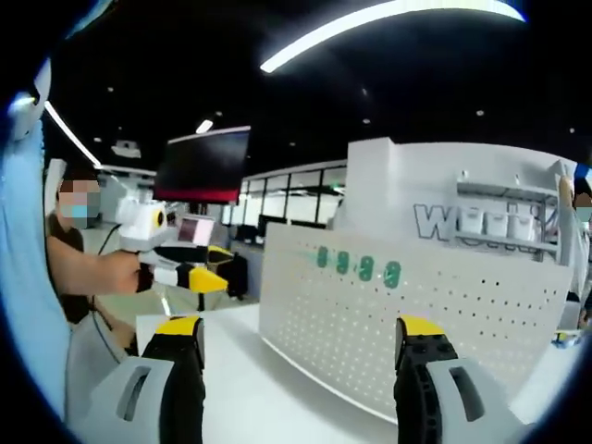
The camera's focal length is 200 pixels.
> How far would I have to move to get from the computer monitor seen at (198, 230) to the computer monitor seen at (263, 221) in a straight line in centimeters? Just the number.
221.1
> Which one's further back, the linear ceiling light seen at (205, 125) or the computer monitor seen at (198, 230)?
linear ceiling light
